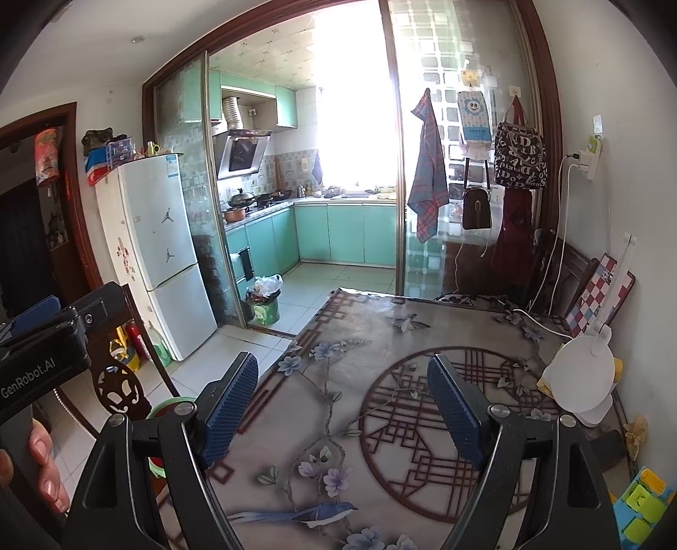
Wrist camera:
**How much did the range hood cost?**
I can't tell what the range hood cost from a photo.

**quick q: the surface at (x=526, y=194) farther from cam than the surface at (x=198, y=185)?**
Nope.

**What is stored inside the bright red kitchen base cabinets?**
The cabinets are turquoise-green, not red.

**Seen from the camera, which is farther off, the surface at (x=296, y=292) or the desk at (x=381, y=360)?**
Farther: the surface at (x=296, y=292)

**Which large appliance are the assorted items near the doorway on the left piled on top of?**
The white fridge.

**How much larger is the depth of the surface at (x=502, y=129) than that of the surface at (x=235, y=493)?**
It's 0.45m farther away.

